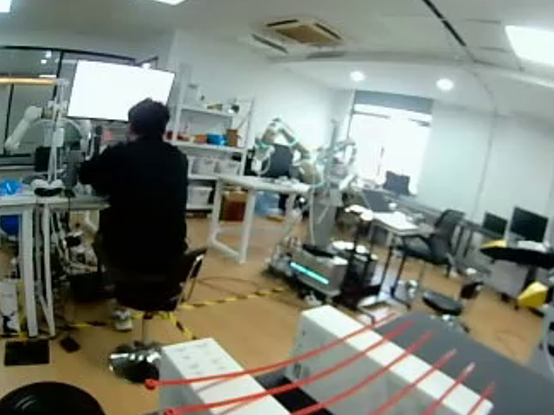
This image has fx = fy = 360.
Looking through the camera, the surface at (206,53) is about 4.773 metres away.
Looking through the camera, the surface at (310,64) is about 5.232 metres away.
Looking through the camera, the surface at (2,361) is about 1.249 metres away.
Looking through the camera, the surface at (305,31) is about 4.001 metres away.
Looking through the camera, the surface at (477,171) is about 4.843 metres away.
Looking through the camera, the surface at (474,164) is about 4.879 metres away.
